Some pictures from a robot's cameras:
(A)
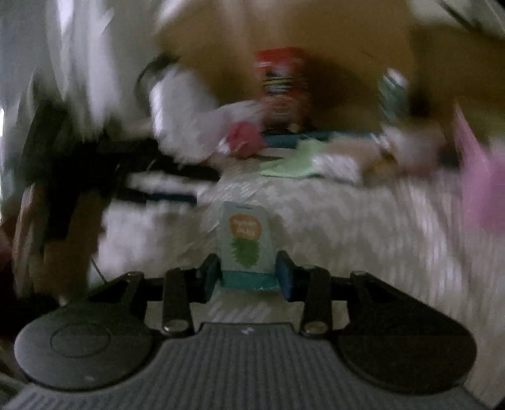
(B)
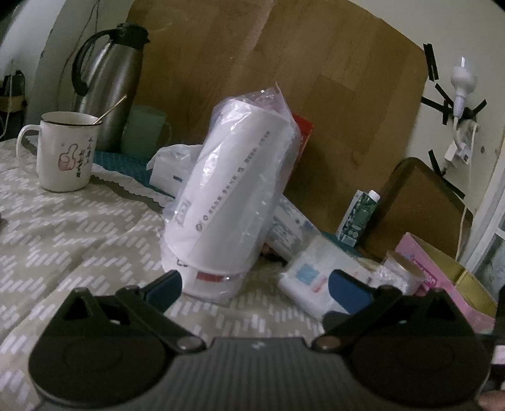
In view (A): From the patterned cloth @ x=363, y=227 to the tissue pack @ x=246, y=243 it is 0.11 meters.
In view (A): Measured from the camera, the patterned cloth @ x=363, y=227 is 0.18 meters away.
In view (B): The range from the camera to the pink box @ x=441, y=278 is 0.31 meters.
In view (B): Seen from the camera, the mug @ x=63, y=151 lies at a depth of 0.19 meters.
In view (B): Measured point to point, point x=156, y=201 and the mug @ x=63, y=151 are 0.15 meters apart.
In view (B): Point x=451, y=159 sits 0.45 meters from the camera.
